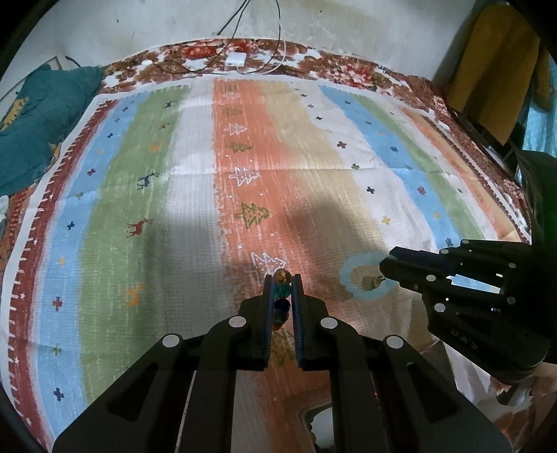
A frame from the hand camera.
How far from the camera would you say pixel (x=282, y=389) is?
15.7cm
Pixel (x=142, y=143) from pixel (x=403, y=119), distance?
75.2cm
Quick one: depth of pixel (x=142, y=143)?
30.0cm
Distance of pixel (x=373, y=244) from the lens?
26.5cm
Which one is less deep in the scene, pixel (x=317, y=285) or pixel (x=267, y=118)?
Pixel (x=317, y=285)
